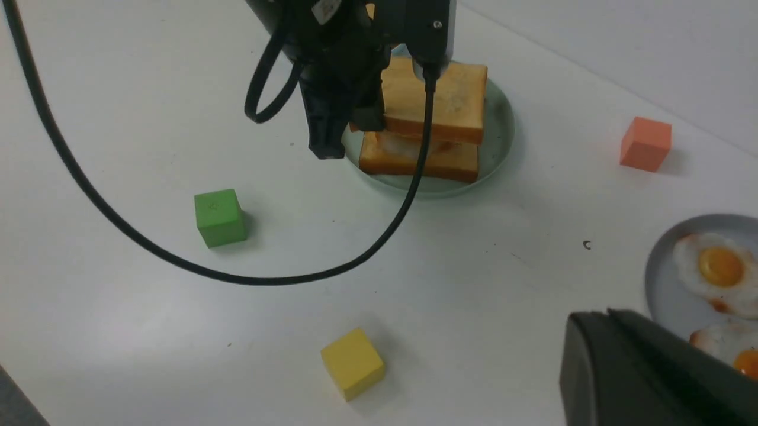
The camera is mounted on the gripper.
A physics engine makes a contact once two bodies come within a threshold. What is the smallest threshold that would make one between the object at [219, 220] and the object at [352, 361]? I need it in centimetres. Around 13.6cm.
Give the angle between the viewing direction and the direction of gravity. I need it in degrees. Around 33 deg.
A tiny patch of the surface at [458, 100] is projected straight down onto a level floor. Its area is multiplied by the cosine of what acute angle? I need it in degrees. Around 1 deg.
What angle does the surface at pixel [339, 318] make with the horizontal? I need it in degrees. Around 0 deg.
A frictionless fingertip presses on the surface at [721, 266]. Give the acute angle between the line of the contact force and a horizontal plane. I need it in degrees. Around 85 deg.
